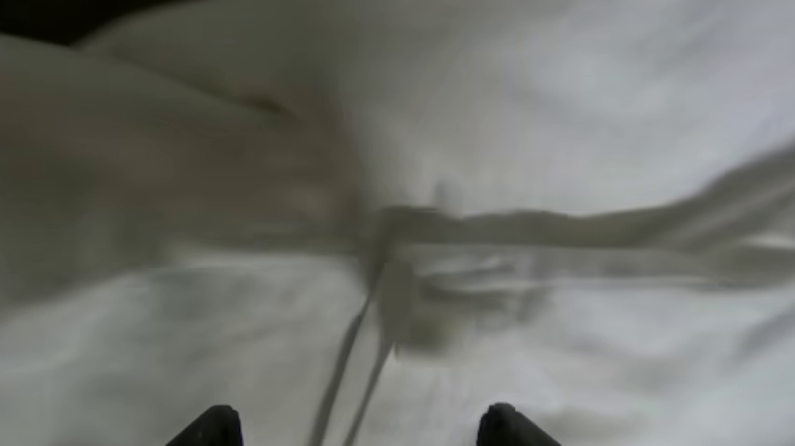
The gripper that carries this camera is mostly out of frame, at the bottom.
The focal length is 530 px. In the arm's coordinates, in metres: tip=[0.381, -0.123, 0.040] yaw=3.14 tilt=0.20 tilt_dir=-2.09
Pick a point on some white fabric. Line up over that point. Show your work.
White fabric: pixel (120, 201)
Where the gripper would land: (341, 325)
Gap right in the picture: about -0.051 m
Gap up in the picture: about 0.034 m
Picture right, in the arm's axes = (cos(yaw), sin(yaw)) = (cos(3.14), sin(3.14)) = (-1.000, 0.002)
Picture up, in the arm's axes = (-sin(yaw), cos(yaw)) = (-0.002, -1.000)
Move = gap right * picture right + gap up * picture up = -0.051 * (-1.000, 0.002) + 0.034 * (-0.002, -1.000) = (0.051, -0.034) m
Target = tip + move = (0.381, -0.123) + (0.051, -0.034) = (0.432, -0.157) m
Length of the move = sqrt(0.051^2 + (-0.034)^2) = 0.061 m
Lined up already (within 0.02 m)? 0.061 >= 0.02, so no
